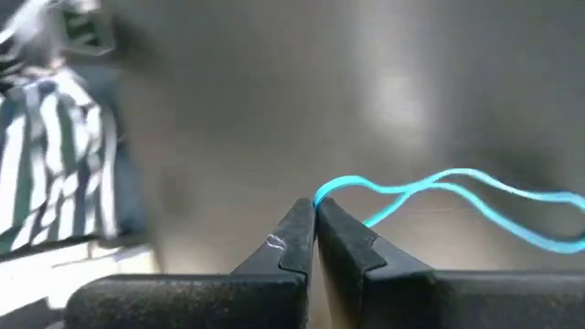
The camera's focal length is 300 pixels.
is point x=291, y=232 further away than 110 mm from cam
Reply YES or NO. NO
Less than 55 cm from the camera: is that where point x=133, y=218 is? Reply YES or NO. YES
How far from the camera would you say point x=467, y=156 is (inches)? Looks like 7.0 in.
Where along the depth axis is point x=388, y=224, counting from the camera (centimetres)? Looks like 20.4 cm.
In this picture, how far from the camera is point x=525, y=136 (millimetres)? 162 mm from the camera.
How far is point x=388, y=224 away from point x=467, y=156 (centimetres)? Looks like 6.6 cm.
